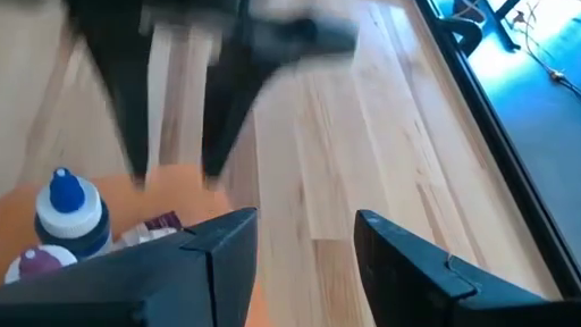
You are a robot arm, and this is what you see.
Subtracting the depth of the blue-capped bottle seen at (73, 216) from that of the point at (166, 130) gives 15.6 centimeters.
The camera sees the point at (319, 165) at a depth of 36.8 centimeters.
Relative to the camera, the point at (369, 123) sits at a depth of 43.1 centimeters.
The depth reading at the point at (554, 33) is 321.1 centimeters.
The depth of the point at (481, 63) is 254.1 centimeters.
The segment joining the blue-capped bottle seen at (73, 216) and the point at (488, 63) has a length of 290.5 centimeters.
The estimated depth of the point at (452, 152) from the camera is 45.5 centimeters.
